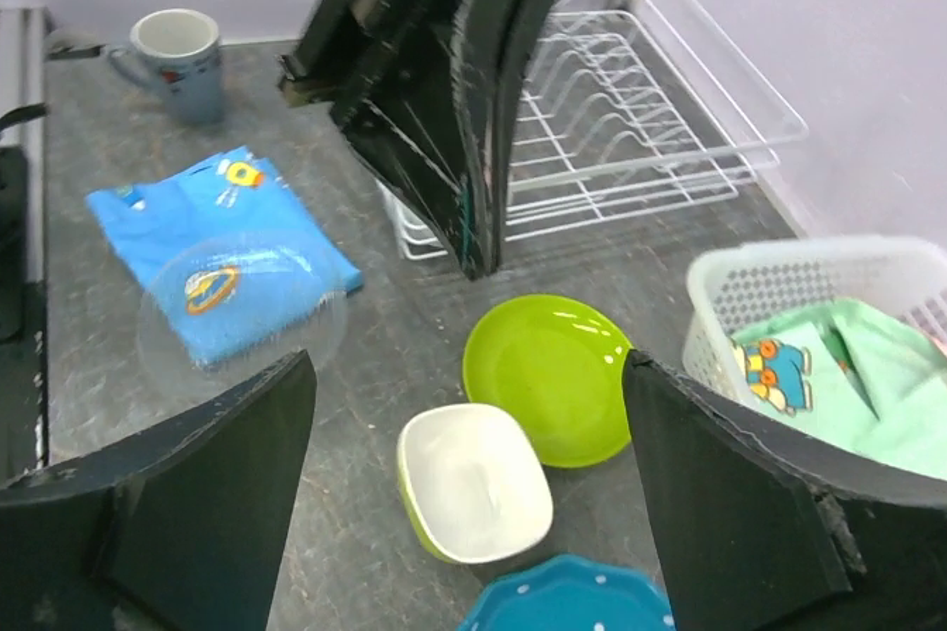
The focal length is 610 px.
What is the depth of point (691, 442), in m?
0.104
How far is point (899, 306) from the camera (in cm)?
53.4
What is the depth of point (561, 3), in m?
0.825
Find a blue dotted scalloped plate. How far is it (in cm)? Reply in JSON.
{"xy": [575, 595], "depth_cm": 40.4}
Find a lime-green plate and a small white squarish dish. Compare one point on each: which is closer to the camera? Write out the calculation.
Lime-green plate: pixel (546, 348), depth ~ 51.1 cm
Small white squarish dish: pixel (471, 472), depth ~ 43.3 cm
Comparison: 43.3 < 51.1
Closer: small white squarish dish
